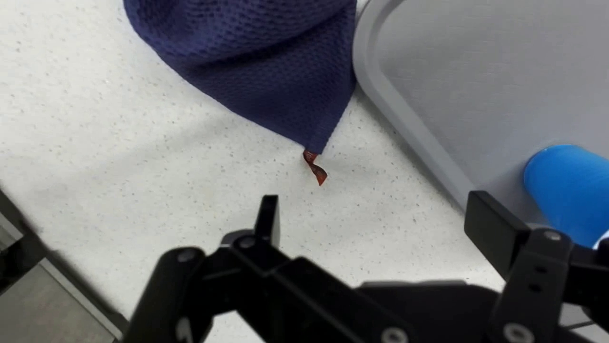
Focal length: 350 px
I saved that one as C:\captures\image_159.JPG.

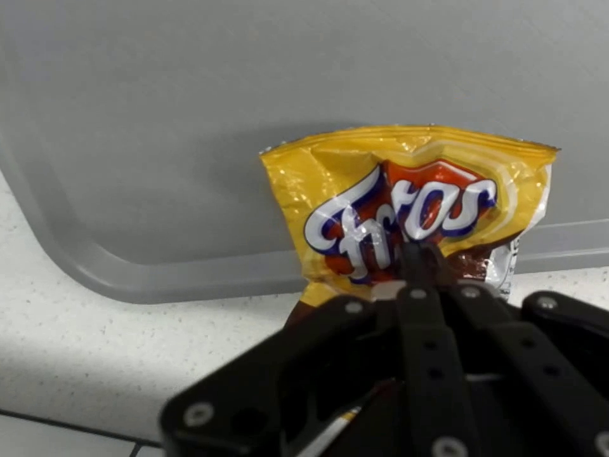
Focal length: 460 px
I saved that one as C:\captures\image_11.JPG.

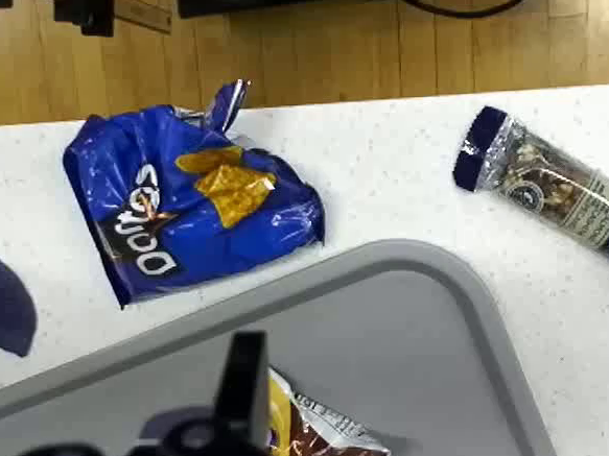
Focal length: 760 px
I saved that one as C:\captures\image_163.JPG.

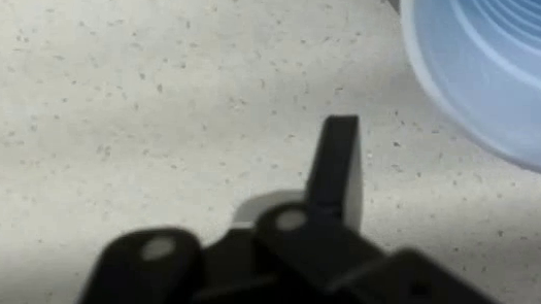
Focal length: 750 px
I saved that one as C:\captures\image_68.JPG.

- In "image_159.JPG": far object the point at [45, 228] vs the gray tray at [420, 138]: the point at [45, 228]
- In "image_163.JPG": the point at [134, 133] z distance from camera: 421 millimetres
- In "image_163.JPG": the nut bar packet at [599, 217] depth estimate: 389 millimetres
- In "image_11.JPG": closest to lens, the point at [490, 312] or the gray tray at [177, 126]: the point at [490, 312]
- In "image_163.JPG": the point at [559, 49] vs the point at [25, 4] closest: the point at [559, 49]
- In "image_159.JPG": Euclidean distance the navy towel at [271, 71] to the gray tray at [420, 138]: 140 millimetres
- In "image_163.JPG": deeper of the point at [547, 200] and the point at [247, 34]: the point at [247, 34]
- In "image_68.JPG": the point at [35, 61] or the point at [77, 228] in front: the point at [35, 61]
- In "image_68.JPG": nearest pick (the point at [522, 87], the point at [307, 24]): the point at [522, 87]
